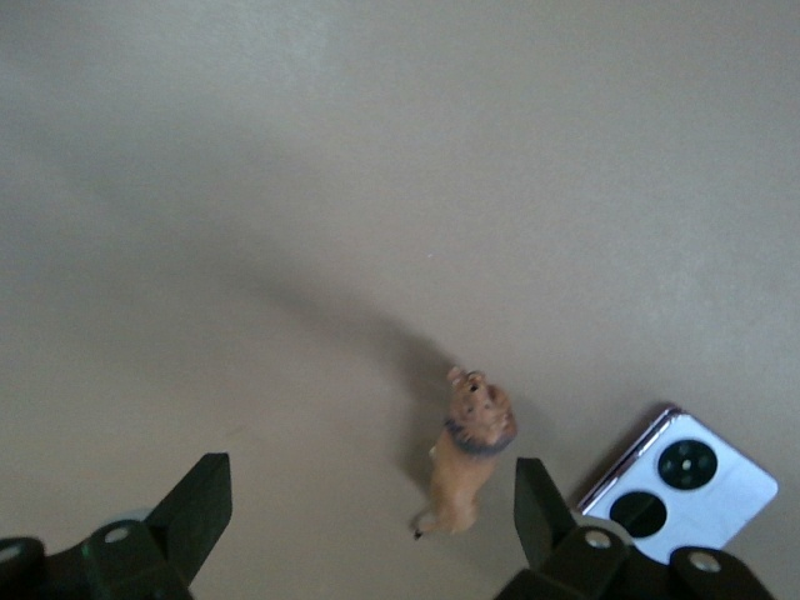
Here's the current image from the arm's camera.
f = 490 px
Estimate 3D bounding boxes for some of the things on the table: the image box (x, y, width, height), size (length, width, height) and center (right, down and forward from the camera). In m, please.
1. brown dog figurine: [415, 368, 103, 171], [0.095, 0.031, 0.069], [0.033, 0.076, 0.249] m

